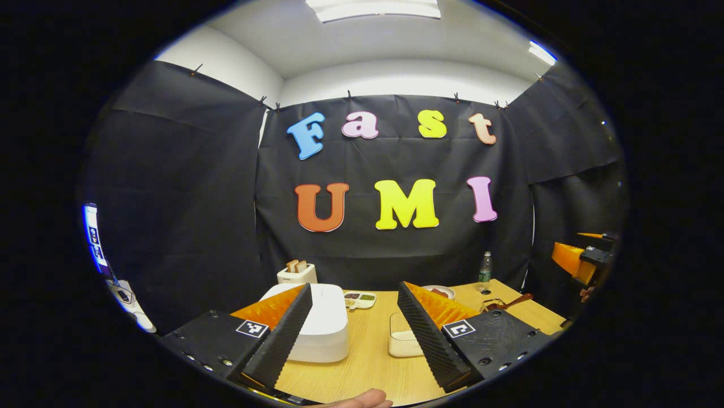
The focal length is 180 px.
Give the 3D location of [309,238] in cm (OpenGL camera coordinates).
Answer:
(-30.3, -20.4, -98.3)

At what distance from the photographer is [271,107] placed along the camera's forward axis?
1192 millimetres

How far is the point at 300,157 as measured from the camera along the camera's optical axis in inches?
41.52

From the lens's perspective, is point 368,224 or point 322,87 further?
point 322,87

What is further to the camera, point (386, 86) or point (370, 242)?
point (386, 86)

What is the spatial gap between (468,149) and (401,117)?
49.1 cm

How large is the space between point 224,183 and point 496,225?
1.640 meters

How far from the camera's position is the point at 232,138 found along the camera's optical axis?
830mm

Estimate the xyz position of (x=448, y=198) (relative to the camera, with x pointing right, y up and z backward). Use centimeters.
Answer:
(48.9, 5.6, -94.6)

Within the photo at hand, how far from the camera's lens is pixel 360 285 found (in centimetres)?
92.4

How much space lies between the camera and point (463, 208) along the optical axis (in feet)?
3.047

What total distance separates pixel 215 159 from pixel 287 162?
477 mm

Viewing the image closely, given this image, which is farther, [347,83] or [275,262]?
[347,83]

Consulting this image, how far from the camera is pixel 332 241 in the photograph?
97.1 centimetres

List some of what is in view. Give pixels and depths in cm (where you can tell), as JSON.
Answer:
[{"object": "table", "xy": [370, 362]}, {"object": "toaster", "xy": [296, 277], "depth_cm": 64.6}, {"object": "cooker", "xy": [319, 326], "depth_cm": 27.2}, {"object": "spoon", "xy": [507, 305]}]

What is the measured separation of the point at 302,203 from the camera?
39.90 inches

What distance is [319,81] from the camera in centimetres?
134.3

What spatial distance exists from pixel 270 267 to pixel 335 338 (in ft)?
3.030
